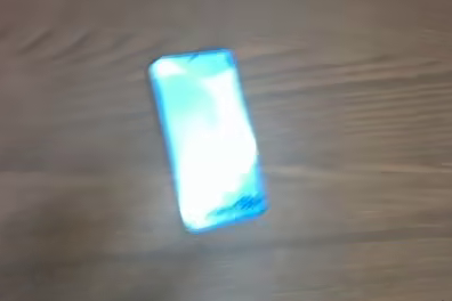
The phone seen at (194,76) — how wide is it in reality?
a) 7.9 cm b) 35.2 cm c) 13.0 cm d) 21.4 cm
a
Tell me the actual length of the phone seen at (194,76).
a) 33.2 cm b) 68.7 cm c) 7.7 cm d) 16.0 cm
d
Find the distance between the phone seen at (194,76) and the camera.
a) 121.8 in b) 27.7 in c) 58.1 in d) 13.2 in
d
